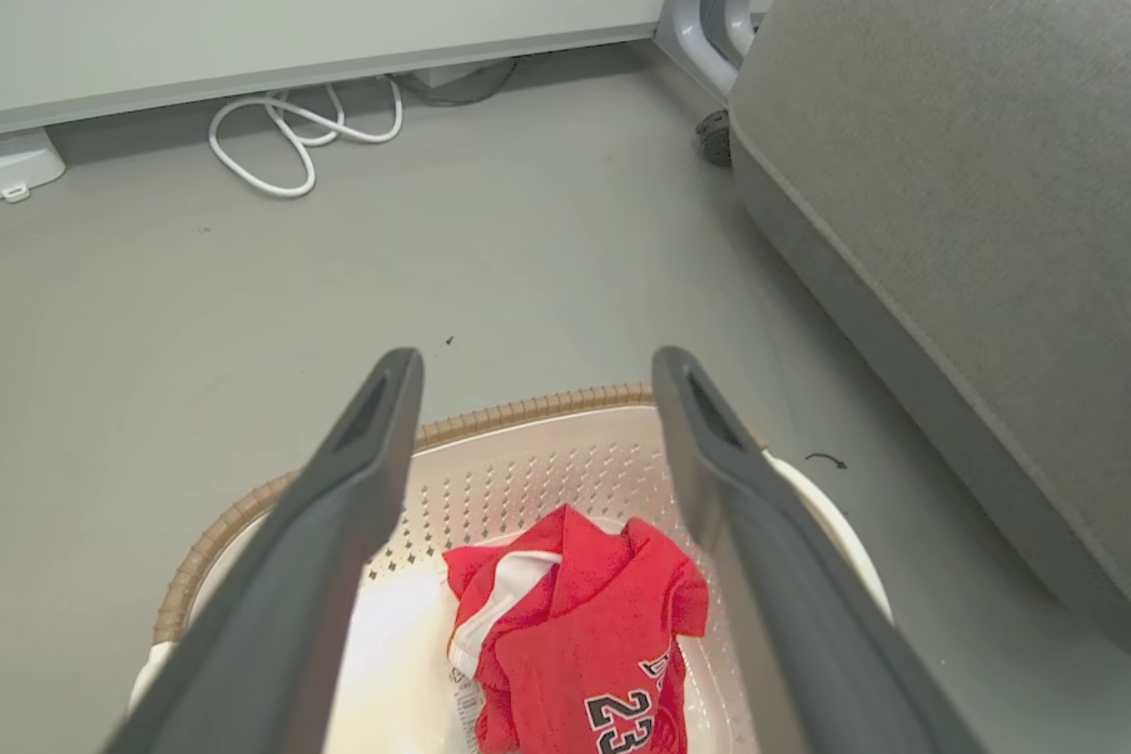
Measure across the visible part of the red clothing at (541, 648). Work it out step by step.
Real span ~ 12.6 cm
Edge pixels: (451, 648), (679, 648)
Span in pixels = 679 - 451 = 228 px
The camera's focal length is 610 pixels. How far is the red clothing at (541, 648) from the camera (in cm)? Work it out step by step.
Distance = focal length * real span / span in pixels = 610 * 12.6 / 228 = 33.7 cm
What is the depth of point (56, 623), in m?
0.357
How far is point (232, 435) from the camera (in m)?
0.442
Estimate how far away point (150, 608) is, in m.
0.370
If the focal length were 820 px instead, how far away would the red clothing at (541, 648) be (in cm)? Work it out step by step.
Distance = focal length * real span / span in pixels = 820 * 12.6 / 228 = 45.3 cm
